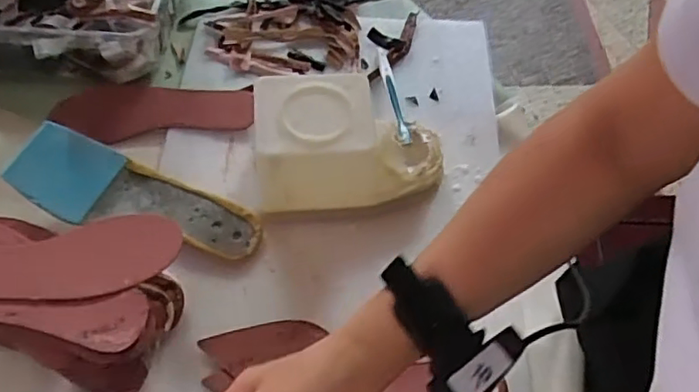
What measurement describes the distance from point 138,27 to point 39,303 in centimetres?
28.6

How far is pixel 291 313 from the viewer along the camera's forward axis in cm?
57.7

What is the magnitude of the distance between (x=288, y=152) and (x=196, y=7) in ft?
1.160

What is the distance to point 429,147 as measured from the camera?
2.074 feet

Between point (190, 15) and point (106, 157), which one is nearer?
point (106, 157)

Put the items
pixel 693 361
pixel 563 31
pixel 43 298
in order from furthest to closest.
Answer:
pixel 563 31, pixel 43 298, pixel 693 361

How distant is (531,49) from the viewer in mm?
1732

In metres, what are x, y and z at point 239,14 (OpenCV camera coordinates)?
(-0.142, -0.234, 0.764)

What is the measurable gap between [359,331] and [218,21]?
1.659 feet

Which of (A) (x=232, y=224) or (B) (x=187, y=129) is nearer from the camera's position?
(A) (x=232, y=224)

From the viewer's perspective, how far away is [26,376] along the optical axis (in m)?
0.540

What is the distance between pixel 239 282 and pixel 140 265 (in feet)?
0.318

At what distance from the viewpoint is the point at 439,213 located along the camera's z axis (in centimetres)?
64.6

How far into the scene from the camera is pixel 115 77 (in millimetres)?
693

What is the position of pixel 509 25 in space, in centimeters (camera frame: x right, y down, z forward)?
(47.4, -50.9, 177.4)

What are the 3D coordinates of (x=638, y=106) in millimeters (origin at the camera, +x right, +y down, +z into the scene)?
(169, -53, 354)

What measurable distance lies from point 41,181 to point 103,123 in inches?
4.79

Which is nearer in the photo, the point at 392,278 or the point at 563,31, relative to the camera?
the point at 392,278

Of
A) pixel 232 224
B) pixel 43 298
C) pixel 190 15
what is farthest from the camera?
pixel 190 15

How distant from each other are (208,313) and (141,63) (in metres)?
0.307

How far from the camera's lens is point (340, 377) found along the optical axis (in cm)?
38.7

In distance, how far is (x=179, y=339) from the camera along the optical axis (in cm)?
55.1

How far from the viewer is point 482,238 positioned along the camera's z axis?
1.270 ft
